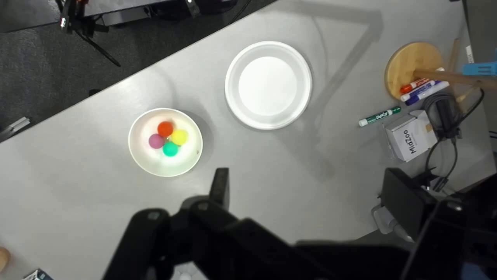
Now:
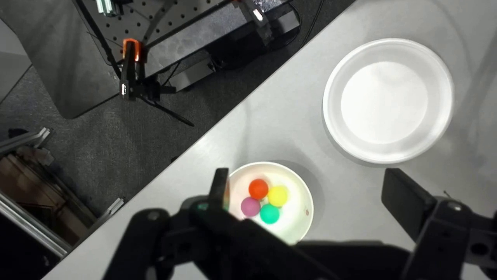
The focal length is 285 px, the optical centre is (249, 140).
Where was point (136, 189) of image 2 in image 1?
[46, 112]
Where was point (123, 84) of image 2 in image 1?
[64, 18]
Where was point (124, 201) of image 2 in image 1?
[30, 122]
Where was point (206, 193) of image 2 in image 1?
[122, 124]
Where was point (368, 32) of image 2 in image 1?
[268, 33]
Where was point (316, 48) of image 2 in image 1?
[230, 33]
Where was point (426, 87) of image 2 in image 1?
[297, 83]
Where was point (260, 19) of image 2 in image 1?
[189, 1]
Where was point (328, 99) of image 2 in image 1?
[230, 74]
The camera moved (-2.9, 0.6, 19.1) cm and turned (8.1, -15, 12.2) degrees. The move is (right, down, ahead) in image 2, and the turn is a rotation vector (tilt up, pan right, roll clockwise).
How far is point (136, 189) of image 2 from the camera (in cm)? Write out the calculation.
In image 1: (46, 112)
Lens distortion: small
With the camera's turn undone = (46, 112) rotated by (-8.1, 15, -12.2) degrees = (144, 184)
Parallax in x = 144 - 136 = 8 px, too small to triangulate
Estimated depth ≈ 145.6 cm
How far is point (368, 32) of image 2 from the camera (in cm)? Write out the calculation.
In image 1: (268, 33)
Lens distortion: small
With the camera's turn undone = (268, 33) rotated by (-8.1, 15, -12.2) degrees = (324, 64)
Parallax in x = 324 - 368 = -44 px
Pixels from centre = 324 - 249 = 75 px
Depth = (focal length · move right - pixels from centre · move ahead) / parallax = (285 · (-2.9) - 75 · 19.1) / (-44) = (-826.5 - 1432.5) / (-44) = -2259 / (-44) = 51.3 cm
